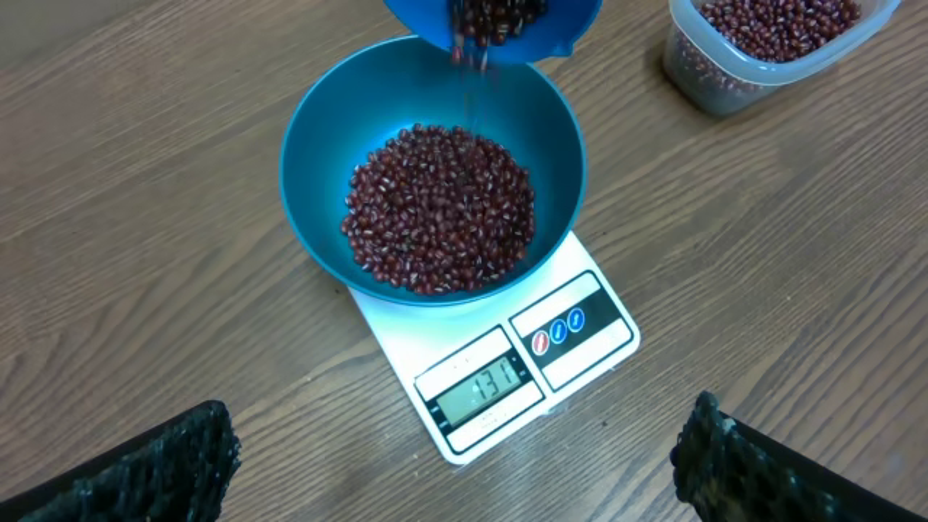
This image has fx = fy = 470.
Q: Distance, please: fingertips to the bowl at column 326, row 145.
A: 24.4 centimetres
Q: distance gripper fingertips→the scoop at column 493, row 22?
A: 18.0 centimetres
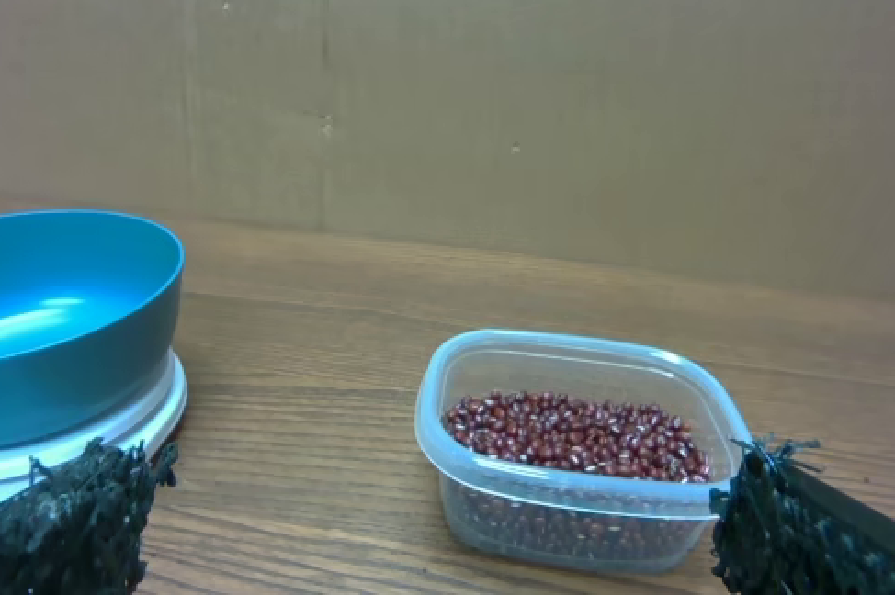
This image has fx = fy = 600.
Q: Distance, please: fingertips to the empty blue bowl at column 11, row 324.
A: 38.3 centimetres
